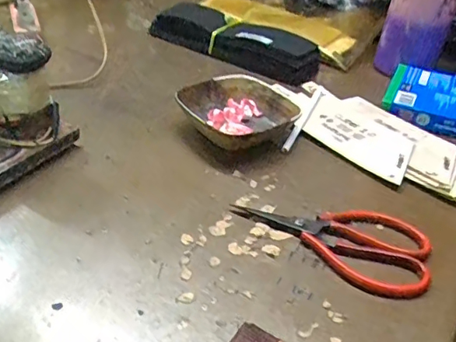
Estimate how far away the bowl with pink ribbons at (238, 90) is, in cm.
59.4
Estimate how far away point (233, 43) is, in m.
0.765
